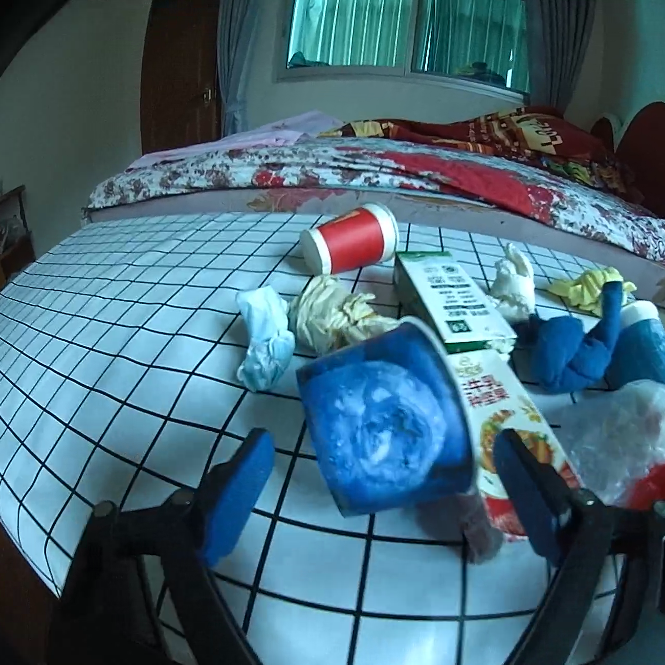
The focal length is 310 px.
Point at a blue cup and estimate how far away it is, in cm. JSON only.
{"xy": [385, 412], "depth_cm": 10.0}
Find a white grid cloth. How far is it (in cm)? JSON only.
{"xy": [112, 349], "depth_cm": 19.8}
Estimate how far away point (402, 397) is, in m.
0.101
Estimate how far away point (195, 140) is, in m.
1.483
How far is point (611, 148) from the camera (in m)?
1.066
